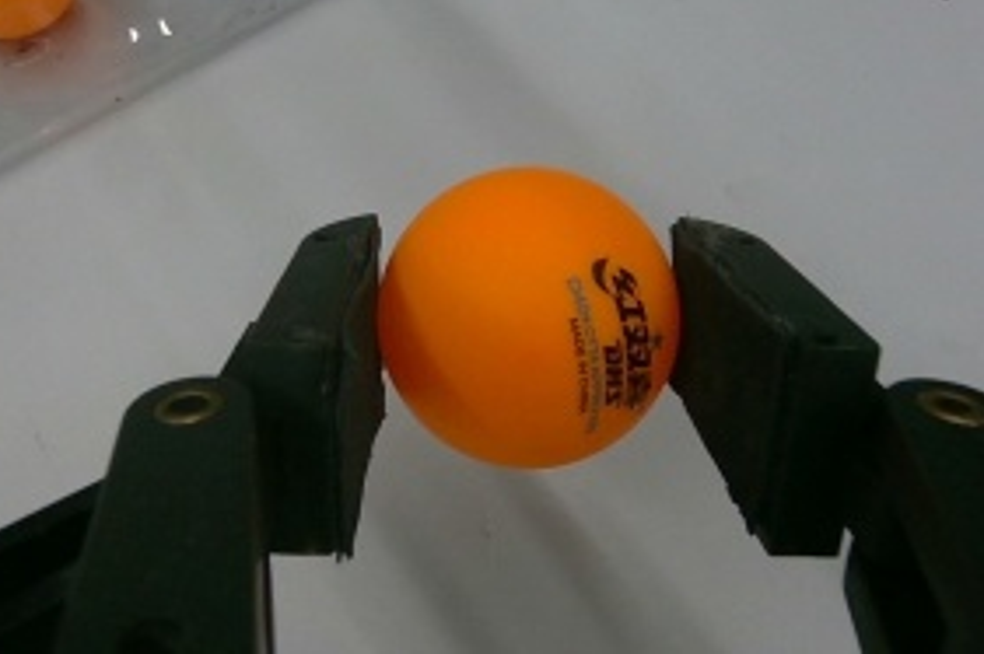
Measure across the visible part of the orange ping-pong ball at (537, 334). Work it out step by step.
Physical span ≈ 3.2 cm
Edges: (537, 169), (537, 466)
Apparent span = 466 - 169 = 297 px
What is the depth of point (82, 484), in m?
0.147
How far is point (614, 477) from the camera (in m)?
0.148
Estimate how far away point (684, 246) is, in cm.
9.0
